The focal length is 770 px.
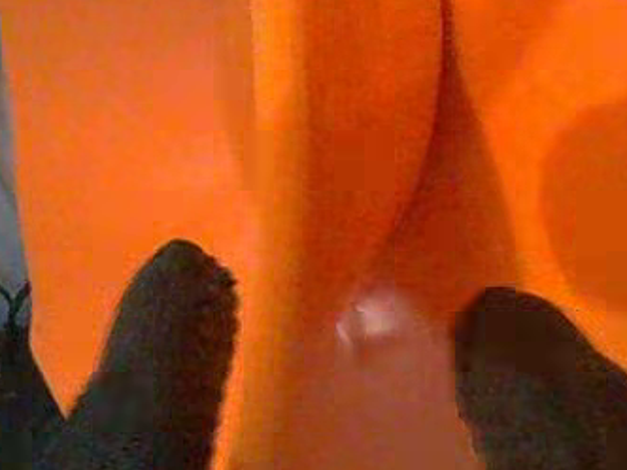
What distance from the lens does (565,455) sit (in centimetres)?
7.1

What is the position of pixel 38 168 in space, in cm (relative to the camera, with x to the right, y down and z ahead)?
(-9.4, -2.2, 25.7)

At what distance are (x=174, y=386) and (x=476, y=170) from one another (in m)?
0.07

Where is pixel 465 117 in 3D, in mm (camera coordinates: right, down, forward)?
(25, -19, 130)

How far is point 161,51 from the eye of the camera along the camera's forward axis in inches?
9.50

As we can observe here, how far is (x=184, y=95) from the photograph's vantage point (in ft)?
0.80

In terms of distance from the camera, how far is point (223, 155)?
9.67 inches

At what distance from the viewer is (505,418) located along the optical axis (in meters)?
0.08

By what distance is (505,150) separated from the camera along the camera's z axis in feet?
0.41

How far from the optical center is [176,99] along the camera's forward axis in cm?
24.6

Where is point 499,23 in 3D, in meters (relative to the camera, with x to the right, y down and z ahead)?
(0.030, -0.034, 0.125)

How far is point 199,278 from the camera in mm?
93

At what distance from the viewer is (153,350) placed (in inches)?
3.05
